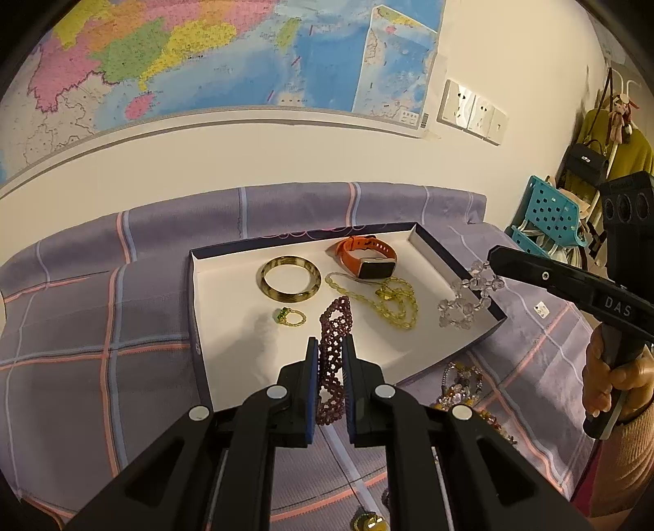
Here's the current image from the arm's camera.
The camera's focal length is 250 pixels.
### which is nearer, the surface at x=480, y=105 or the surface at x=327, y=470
Closer: the surface at x=327, y=470

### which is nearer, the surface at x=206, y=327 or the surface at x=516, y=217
Closer: the surface at x=206, y=327

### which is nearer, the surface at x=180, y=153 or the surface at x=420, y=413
Closer: the surface at x=420, y=413

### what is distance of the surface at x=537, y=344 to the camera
243 mm.

